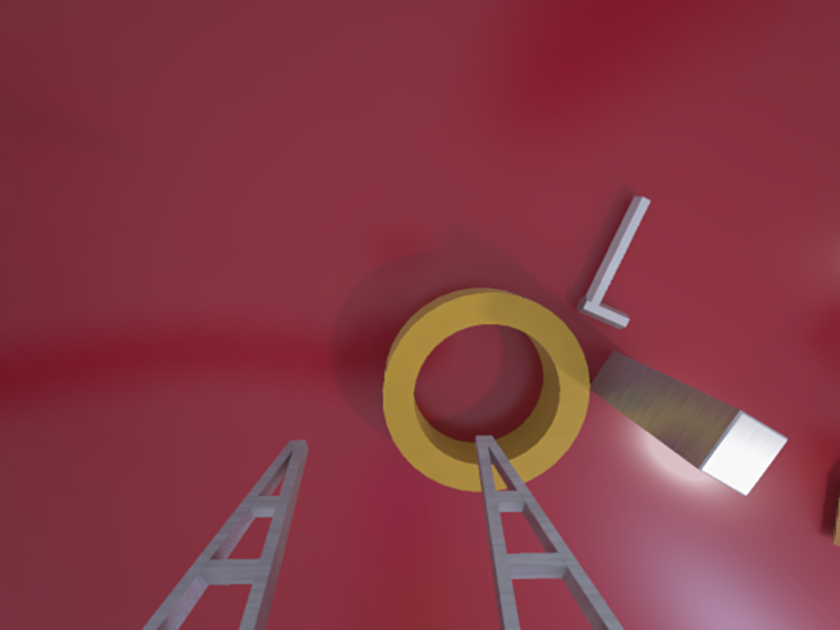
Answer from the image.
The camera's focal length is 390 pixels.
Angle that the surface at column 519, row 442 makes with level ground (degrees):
90°
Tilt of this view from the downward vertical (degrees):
10°
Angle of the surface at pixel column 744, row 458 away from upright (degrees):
90°
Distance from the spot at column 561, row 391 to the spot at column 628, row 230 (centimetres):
9.2 cm
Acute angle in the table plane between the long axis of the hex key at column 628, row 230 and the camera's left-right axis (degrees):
67°
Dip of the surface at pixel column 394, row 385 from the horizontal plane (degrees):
0°
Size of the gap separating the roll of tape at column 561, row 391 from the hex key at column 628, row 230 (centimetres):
1.4 cm
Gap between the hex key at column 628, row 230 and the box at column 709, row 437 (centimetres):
1.3 cm
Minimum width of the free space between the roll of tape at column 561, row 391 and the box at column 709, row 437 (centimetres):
1.1 cm
